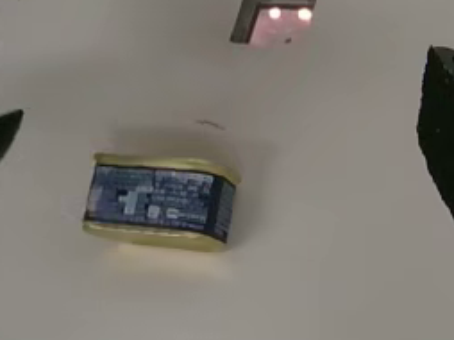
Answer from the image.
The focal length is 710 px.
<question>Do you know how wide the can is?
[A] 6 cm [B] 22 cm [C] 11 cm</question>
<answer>[A]</answer>
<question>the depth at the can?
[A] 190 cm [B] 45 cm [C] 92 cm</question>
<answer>[B]</answer>
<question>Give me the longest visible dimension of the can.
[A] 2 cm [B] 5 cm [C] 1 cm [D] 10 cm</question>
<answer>[D]</answer>
